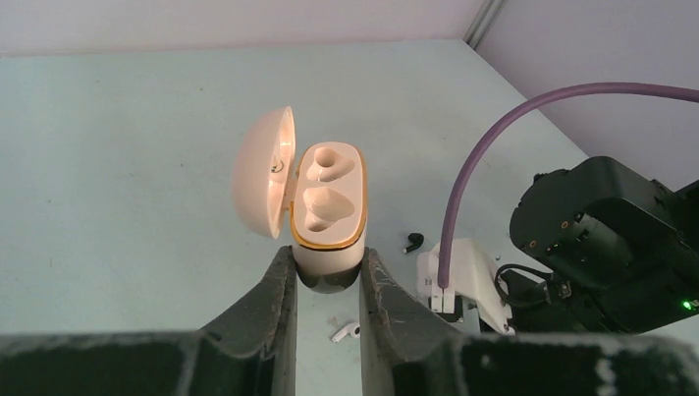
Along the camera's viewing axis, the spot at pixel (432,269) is 30.5 cm out.
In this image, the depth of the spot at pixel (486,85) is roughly 81.4 cm.
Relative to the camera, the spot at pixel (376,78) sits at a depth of 70.4 cm.
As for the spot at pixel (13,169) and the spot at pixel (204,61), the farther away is the spot at pixel (204,61).
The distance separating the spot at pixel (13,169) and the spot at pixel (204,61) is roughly 28.1 cm.
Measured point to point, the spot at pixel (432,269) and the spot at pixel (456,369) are 27.1 cm apart.
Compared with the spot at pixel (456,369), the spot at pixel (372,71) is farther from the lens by 67.3 cm.
